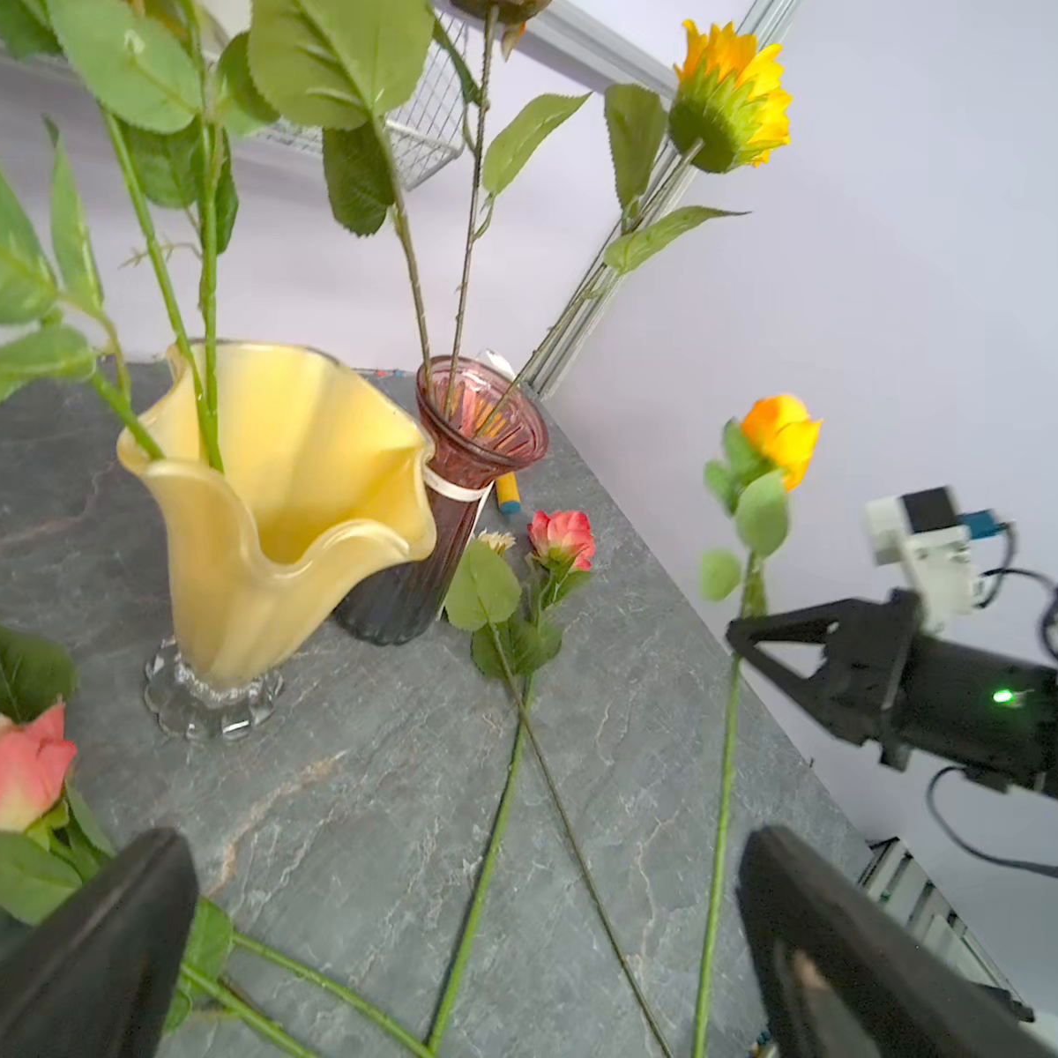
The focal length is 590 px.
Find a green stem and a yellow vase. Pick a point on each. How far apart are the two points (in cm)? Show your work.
Green stem: at (304, 972), depth ≈ 33.5 cm
Yellow vase: at (316, 512), depth ≈ 34.6 cm
Offset across the image ≈ 24.3 cm
Depth offset = 34.6 - 33.5 = 1.1 cm
Total distance = sqrt(offset across the image^2 + depth offset^2) = sqrt(24.3^2 + 1.1^2) = 24.3 cm
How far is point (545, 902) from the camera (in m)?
0.43
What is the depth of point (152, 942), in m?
0.08
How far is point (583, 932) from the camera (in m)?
0.43
